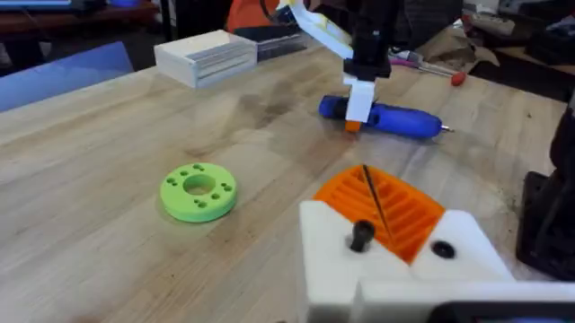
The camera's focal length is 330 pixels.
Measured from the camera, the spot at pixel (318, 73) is 74.7cm away.
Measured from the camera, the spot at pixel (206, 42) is 68.4cm away.
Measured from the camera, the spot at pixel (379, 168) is 48.0cm away.
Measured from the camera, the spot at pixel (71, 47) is 139.3cm away.
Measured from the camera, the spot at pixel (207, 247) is 34.1cm away.
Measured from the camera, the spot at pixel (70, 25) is 121.8cm away.
